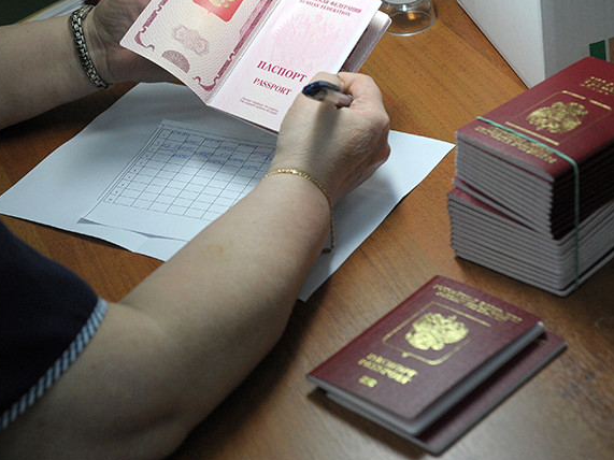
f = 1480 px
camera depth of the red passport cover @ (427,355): 773 mm
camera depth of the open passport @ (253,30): 988 mm
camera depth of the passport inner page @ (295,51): 961 mm
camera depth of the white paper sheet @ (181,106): 1018 mm
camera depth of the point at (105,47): 1025 mm
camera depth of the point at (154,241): 902 mm
